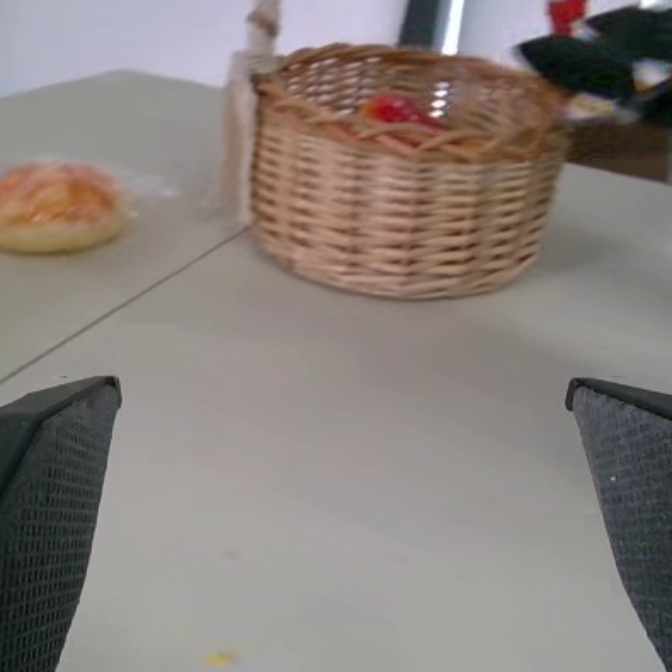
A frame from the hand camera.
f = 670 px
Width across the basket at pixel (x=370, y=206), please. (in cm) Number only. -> 19
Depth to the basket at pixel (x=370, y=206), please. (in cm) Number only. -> 38
